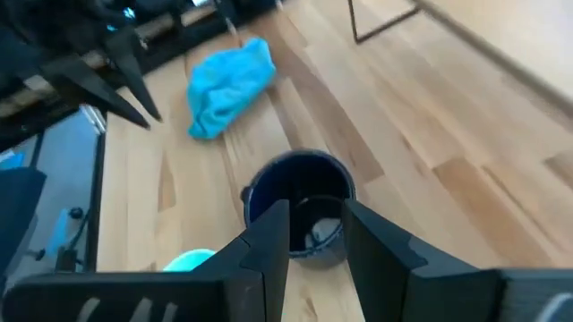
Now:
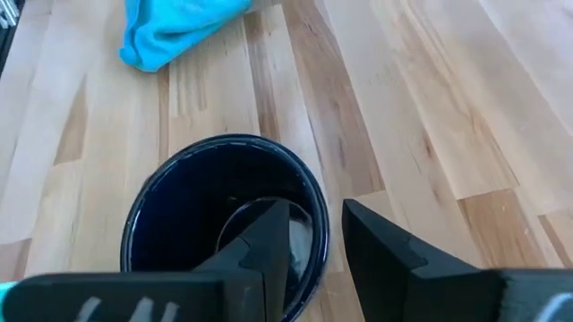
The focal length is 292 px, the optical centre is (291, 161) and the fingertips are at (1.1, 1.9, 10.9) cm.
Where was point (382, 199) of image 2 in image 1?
[385, 180]
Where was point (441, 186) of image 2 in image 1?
[421, 165]
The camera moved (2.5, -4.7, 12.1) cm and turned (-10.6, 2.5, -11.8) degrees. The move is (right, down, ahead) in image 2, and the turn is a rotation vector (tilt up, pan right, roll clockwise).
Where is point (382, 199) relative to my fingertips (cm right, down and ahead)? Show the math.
Match in image 1: (385, 180)
Lens distortion: small
With the camera's turn undone = (385, 180) rotated by (10.6, -2.5, 11.8) degrees = (371, 144)
Parallax in y = 144 - 199 = -55 px
Pixels from centre = 144 - 161 = -17 px
Depth = (focal length * move down - pixels from centre * move ahead) / parallax = (292 * (-4.7) - (-17) * 12.1) / (-55) = (-1372.4 - (-205.7)) / (-55) = -1166.7 / (-55) = 21.2 cm
Right of the camera = (x - centre x) * depth / focal length = (382 - 291) * 21.2 / 292 = 6.6 cm
Down from the camera = (y - centre y) * depth / focal length = (199 - 161) * 21.2 / 292 = 2.8 cm
Offset = (right, down, depth) - fingertips = (6.6, 2.8, 21.2) - (1.1, 1.9, 10.9) = (5.5, 0.9, 10.3) cm
Is that point where the fingertips would close? no
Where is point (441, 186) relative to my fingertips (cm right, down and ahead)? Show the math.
Match in image 1: (421, 165)
Lens distortion: small
With the camera's turn undone = (421, 165) rotated by (10.6, -2.5, 11.8) degrees = (409, 136)
Parallax in y = 136 - 186 = -50 px
Pixels from centre = 136 - 161 = -25 px
Depth = (focal length * move down - pixels from centre * move ahead) / parallax = (292 * (-4.7) - (-25) * 12.1) / (-50) = (-1372.4 - (-302.5)) / (-50) = -1069.9 / (-50) = 21.4 cm
Right of the camera = (x - centre x) * depth / focal length = (441 - 291) * 21.4 / 292 = 11.0 cm
Down from the camera = (y - centre y) * depth / focal length = (186 - 161) * 21.4 / 292 = 1.8 cm
Offset = (right, down, depth) - fingertips = (11.0, 1.8, 21.4) - (1.1, 1.9, 10.9) = (9.9, -0.1, 10.5) cm
Is that point where the fingertips would close? no
